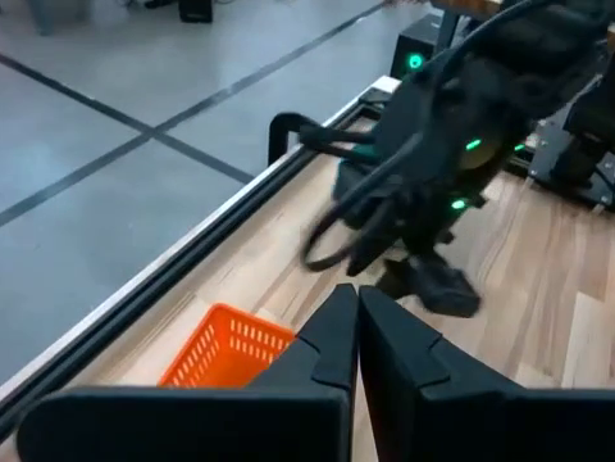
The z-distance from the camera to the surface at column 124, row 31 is 3.18 meters.
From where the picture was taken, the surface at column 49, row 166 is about 1.98 meters away.
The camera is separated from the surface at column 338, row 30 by 3.56 meters.
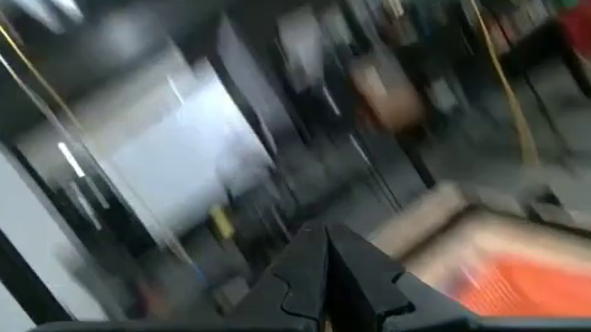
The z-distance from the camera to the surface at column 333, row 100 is 3.54 meters.
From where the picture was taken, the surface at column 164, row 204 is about 3.14 meters away.
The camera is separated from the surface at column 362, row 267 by 0.08 meters.
